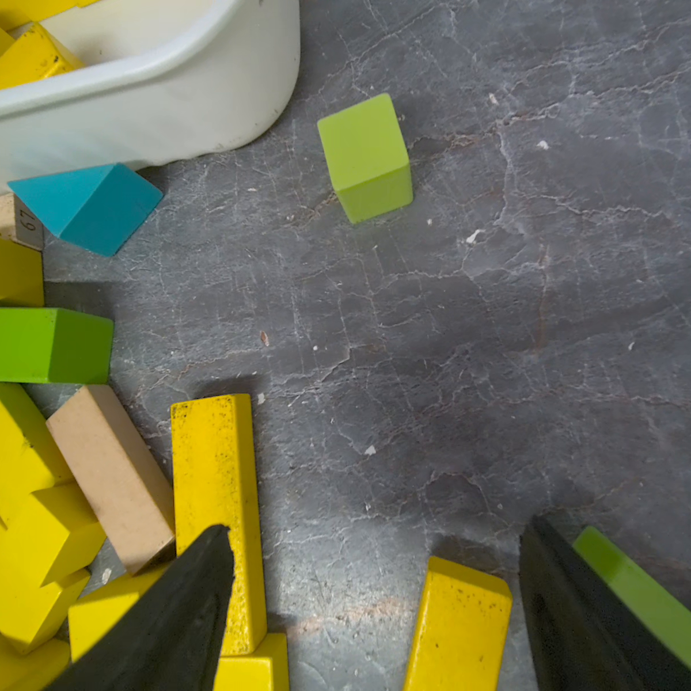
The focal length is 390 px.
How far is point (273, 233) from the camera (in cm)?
18.3
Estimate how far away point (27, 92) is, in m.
0.129
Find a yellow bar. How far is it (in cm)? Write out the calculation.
Position in the image: (458, 628)
Edges: (417, 623), (506, 640)
Size in pixels = √((506 - 417)² + (640 - 623)²) = 91 px
Actual size ≈ 3.0 cm
Depth = focal length · actual size / size in pixels = 390 · 3.0 / 91 = 12.9 cm
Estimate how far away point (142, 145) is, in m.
0.168
